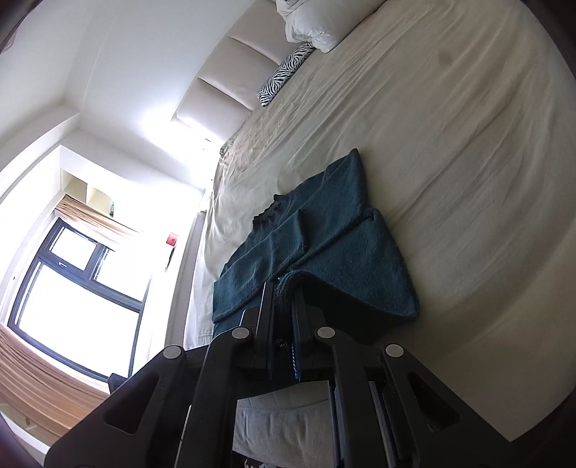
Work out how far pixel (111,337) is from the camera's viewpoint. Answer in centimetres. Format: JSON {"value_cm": 173.3}
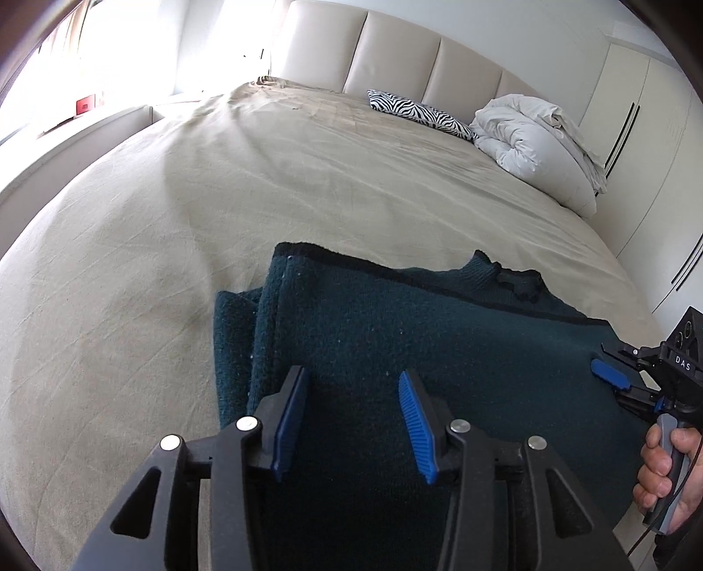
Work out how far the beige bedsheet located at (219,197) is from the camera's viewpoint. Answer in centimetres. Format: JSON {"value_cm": 21.9}
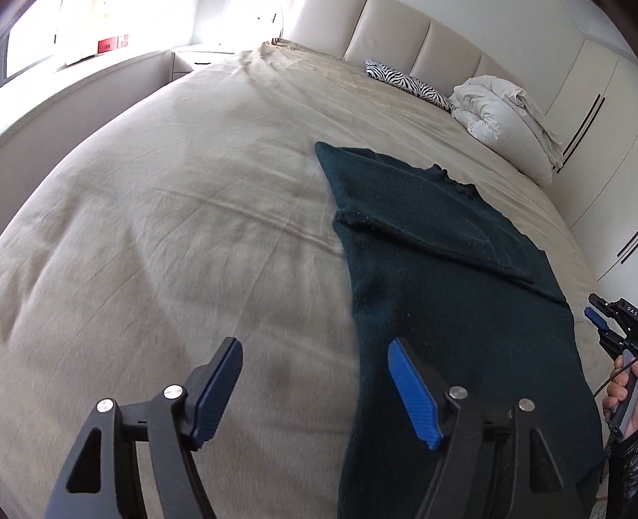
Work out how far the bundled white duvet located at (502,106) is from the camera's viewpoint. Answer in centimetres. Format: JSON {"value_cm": 88.0}
